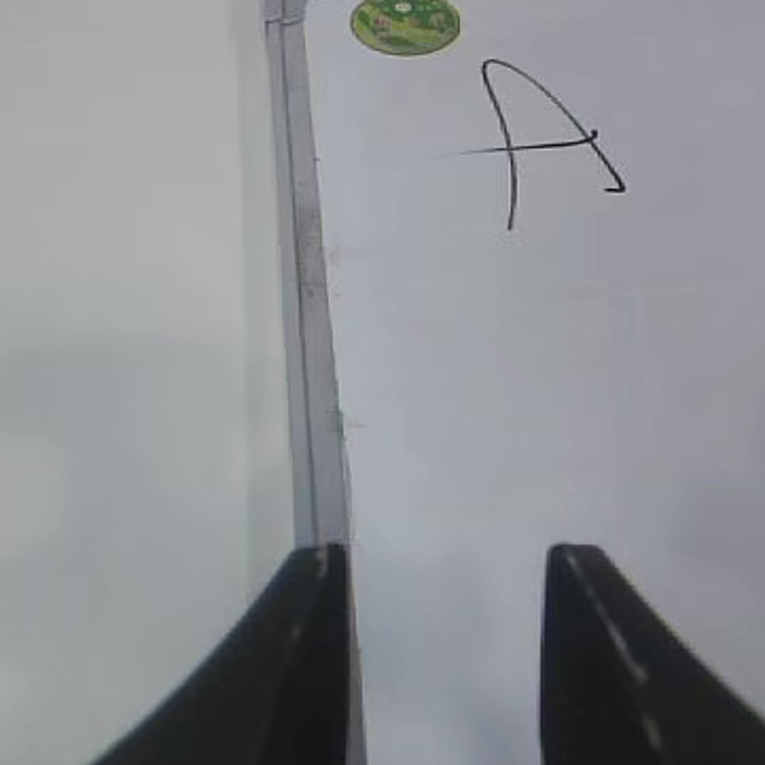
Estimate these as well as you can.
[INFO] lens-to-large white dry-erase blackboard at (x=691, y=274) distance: 43cm
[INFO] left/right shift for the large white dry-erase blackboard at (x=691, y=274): Right 10cm
